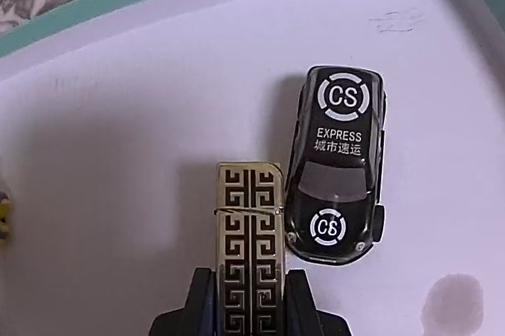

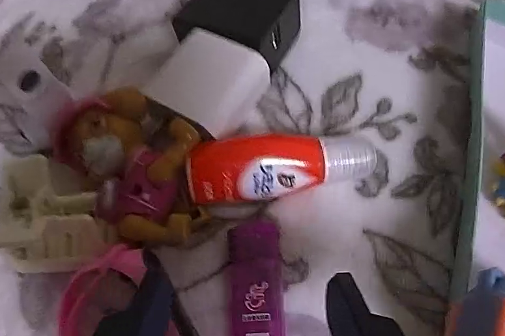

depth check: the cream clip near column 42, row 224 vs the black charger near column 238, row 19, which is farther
The black charger, I'd say.
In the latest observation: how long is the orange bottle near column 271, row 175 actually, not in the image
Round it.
It's 8 cm long.
